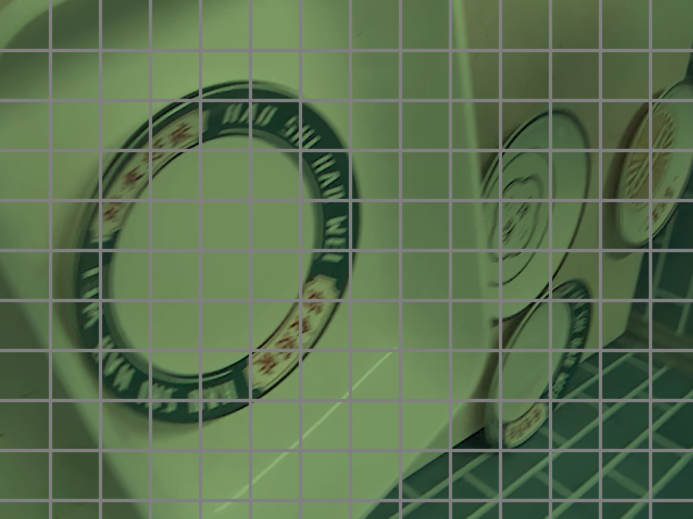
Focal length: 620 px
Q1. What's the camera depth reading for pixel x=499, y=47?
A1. 48.6 centimetres

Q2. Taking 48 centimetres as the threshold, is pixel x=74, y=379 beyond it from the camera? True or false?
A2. false

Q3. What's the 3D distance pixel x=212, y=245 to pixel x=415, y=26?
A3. 15.9 centimetres

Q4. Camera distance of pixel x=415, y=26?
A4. 34.1 centimetres

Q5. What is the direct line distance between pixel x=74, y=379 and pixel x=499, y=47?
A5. 38.8 centimetres

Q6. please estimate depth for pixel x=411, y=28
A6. 34.5 centimetres

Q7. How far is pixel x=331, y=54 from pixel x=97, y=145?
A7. 15.3 centimetres

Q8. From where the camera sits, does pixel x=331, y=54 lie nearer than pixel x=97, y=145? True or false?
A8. false

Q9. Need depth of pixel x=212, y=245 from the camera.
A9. 33.7 centimetres

